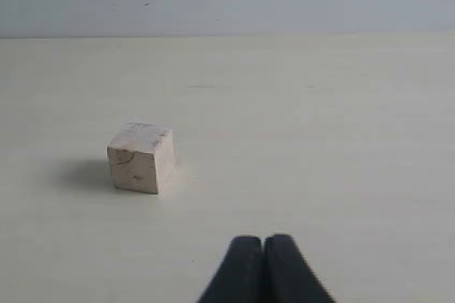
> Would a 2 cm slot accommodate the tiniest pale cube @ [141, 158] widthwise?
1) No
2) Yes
1) No
